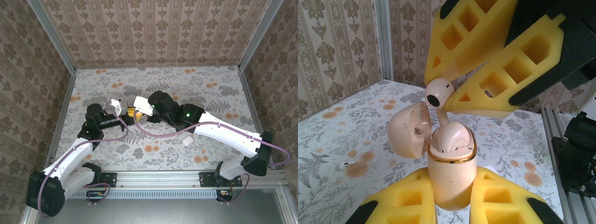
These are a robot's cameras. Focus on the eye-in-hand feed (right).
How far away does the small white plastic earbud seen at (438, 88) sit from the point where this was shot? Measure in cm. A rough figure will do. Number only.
9

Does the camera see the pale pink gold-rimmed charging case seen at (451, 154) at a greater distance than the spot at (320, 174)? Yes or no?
No

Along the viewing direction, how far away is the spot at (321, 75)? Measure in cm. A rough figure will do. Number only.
60

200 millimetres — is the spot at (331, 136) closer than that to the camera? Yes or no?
No

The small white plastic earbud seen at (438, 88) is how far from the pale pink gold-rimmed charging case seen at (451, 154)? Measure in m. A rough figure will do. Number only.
0.04

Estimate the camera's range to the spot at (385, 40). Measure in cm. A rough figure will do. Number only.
82

